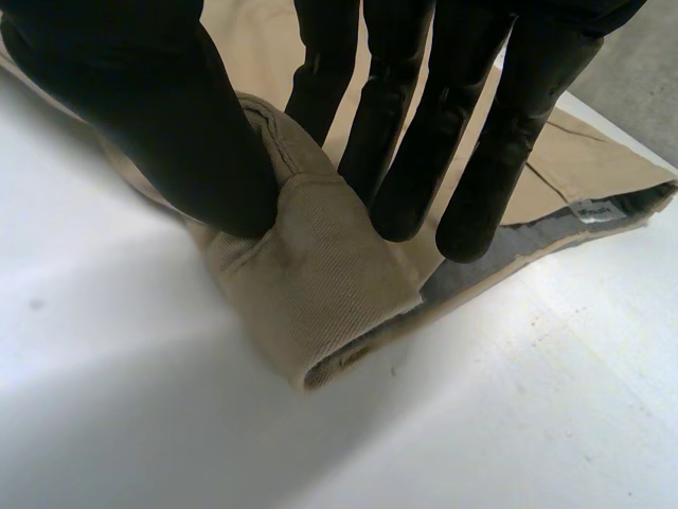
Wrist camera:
| range to point (647, 84) | 57.3 centimetres |
| point (647, 84) distance from point (644, 134) | 6.7 centimetres |
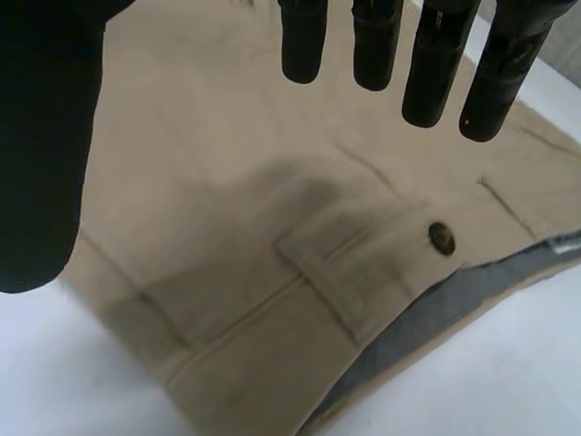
| range to point (567, 165) | 36.9 centimetres |
| point (561, 88) distance from point (567, 165) | 32.3 centimetres |
